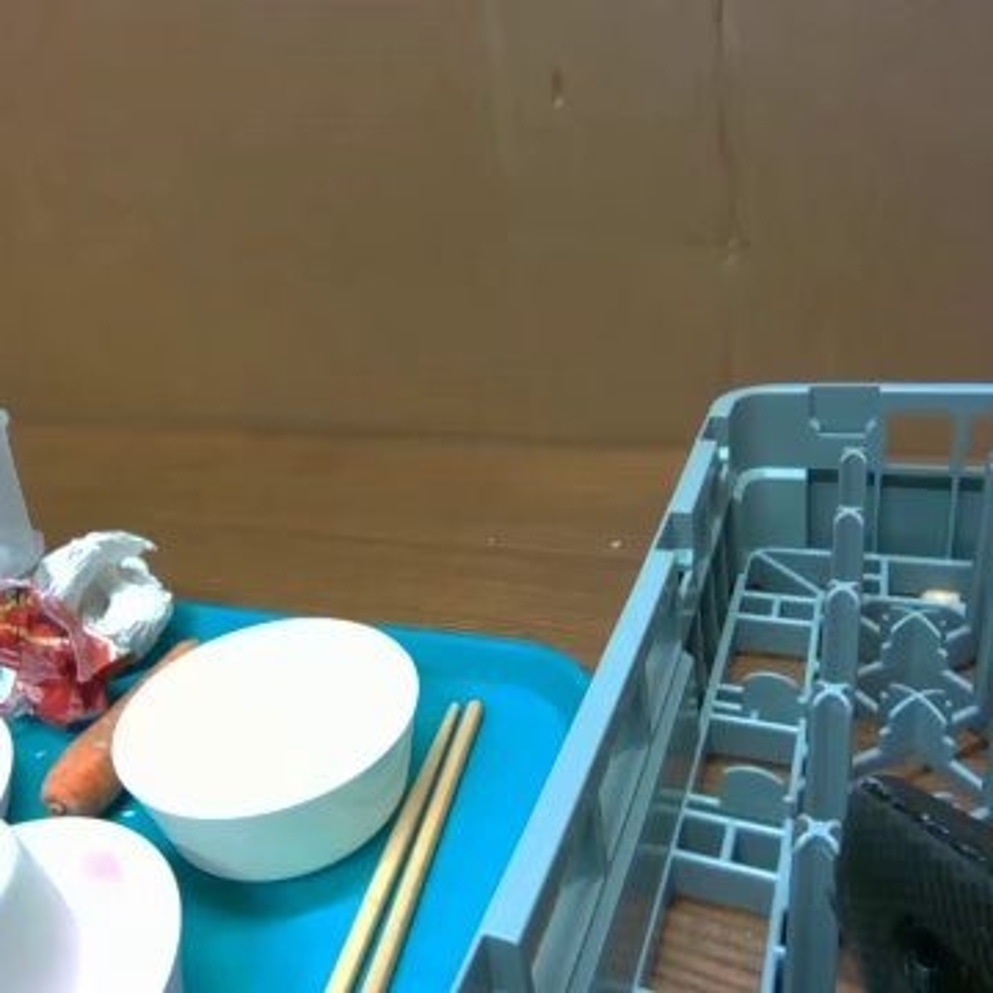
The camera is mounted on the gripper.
To fit around the white bowl at (263, 740), the fingers should spread 112 mm.
The estimated depth of the small orange carrot from the camera is 358 mm.
Depth comparison of the white bowl at (263, 740) and the red shiny snack wrapper: the farther is the red shiny snack wrapper.
